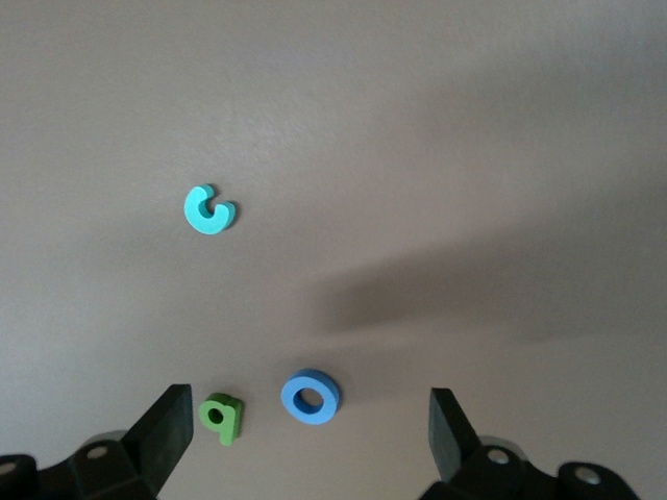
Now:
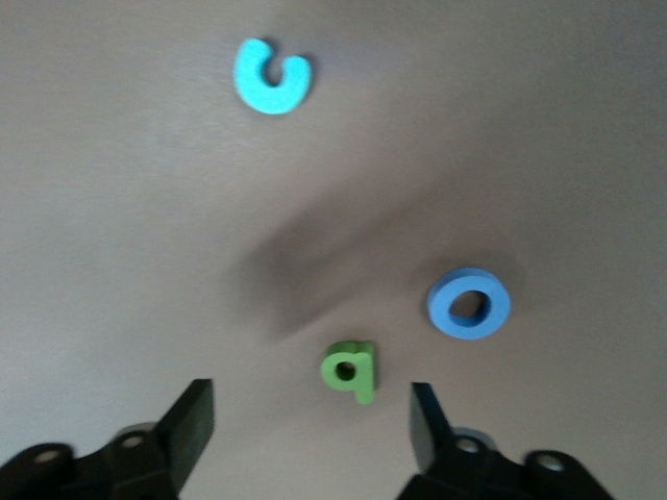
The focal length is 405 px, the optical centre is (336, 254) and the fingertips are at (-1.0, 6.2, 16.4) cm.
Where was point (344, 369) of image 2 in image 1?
[216, 414]
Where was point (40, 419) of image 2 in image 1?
out of view
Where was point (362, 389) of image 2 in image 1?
[225, 433]
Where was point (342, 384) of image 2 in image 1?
[211, 425]
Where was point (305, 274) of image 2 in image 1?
[203, 340]
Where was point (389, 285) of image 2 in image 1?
[260, 365]
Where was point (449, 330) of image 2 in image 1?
[292, 411]
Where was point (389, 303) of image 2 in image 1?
[258, 377]
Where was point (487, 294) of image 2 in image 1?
[321, 394]
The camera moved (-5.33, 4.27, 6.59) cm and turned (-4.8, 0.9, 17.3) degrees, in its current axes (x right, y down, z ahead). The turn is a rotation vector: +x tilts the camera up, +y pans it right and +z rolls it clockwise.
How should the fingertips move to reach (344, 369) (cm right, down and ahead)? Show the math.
Same point in image 1: (216, 414)
Lens distortion: small
Without the rotation = (216, 414) rotated by (4.8, -0.9, -17.3) degrees = (260, 405)
Shift in x = 260 − 344 = -84 px
Pixels from centre = 260 − 336 = -76 px
Depth = (focal length × move right − pixels from centre × move ahead) / shift = (405 × (-5.33) − (-76) × 6.59) / (-84) = (-2158.65 − (-500.84)) / (-84) = -1657.81 / (-84) = 19.7 cm
Right of the camera = (x − centre x) × depth / focal length = (344 − 336) × 19.7 / 405 = 0.4 cm
Down from the camera = (y − centre y) × depth / focal length = (369 − 254) × 19.7 / 405 = 5.6 cm
From the fingertips = (right, down, depth) − fingertips = (0.4, 5.6, 19.7) − (-1.0, 6.2, 16.4) = (1.4, -0.6, 3.3) cm
Between the fingers? no
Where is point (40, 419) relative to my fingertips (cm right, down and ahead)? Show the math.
Same point in image 1: out of view, so can't triangulate
Depth by eye ≈ 22.9 cm
Right of the camera ≈ -17.0 cm
Down from the camera ≈ 9.4 cm
From the fingertips = (right, down, depth) − fingertips = (-17.0, 9.4, 22.9) − (-1.0, 6.2, 16.4) = (-16.0, 3.2, 6.5) cm
Between the fingers? no
